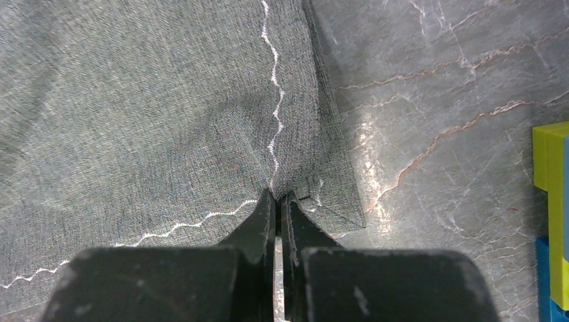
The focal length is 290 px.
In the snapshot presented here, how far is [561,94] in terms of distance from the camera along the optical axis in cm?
13.9

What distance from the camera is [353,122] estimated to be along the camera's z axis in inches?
6.24

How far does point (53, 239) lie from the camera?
20.4 cm

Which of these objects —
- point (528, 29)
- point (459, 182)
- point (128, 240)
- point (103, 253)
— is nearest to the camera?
point (103, 253)

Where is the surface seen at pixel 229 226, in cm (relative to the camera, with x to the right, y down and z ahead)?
(-3.3, 3.9, 17.7)

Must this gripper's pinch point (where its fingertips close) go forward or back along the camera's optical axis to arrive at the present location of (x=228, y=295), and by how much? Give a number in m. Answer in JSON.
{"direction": "back", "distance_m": 0.118}

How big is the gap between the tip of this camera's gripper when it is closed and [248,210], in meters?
0.031

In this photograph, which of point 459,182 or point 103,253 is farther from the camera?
point 459,182

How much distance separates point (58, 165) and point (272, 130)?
146 millimetres

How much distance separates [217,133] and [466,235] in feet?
0.509

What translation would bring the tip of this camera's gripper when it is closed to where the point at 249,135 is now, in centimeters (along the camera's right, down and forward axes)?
(-1.7, -3.2, 1.1)

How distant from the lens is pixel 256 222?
0.098 meters

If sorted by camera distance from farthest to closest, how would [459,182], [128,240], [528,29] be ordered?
[128,240]
[459,182]
[528,29]

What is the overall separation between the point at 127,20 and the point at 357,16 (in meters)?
0.123

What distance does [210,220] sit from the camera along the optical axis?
0.587ft

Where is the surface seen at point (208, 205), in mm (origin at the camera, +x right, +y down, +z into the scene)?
(-45, 27, 177)

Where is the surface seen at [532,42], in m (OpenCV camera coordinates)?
(0.117, -0.056, 0.135)

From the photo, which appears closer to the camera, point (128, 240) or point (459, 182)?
point (459, 182)

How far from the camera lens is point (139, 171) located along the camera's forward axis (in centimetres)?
18.0

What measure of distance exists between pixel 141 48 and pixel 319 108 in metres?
0.104

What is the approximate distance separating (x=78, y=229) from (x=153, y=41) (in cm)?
13.8

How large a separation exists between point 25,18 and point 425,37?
221mm

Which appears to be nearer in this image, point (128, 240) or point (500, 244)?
point (500, 244)

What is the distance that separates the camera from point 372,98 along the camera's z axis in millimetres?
153

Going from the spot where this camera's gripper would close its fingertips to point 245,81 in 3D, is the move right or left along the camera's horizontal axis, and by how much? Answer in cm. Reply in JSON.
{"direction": "left", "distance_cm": 1.8}

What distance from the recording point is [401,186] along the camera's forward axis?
0.540ft

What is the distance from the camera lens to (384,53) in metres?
0.146
